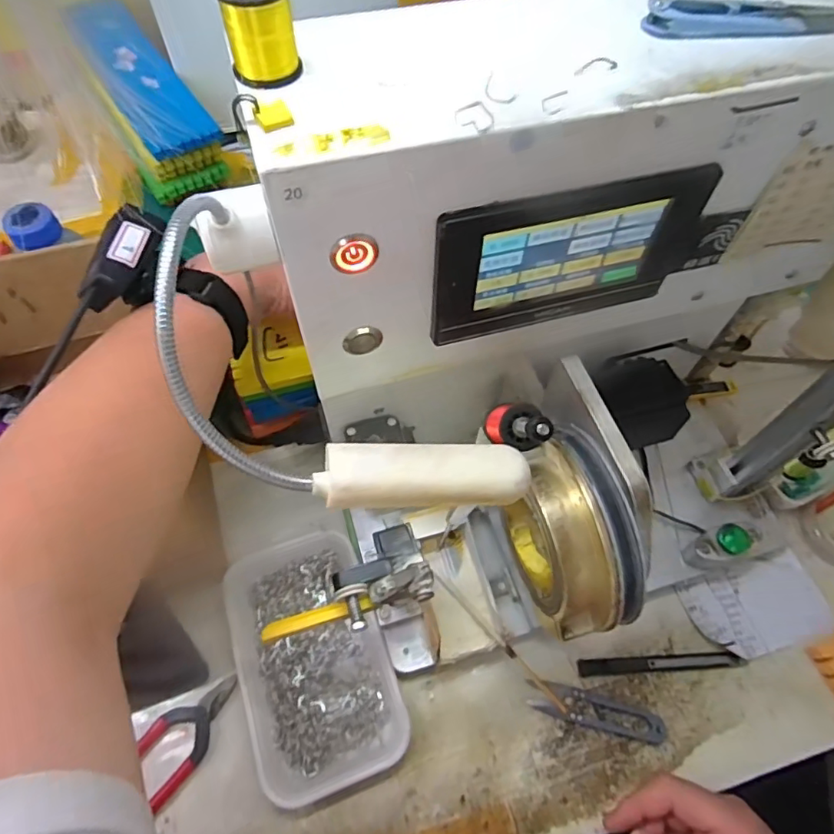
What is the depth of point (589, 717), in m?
0.401
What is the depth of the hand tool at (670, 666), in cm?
42.4
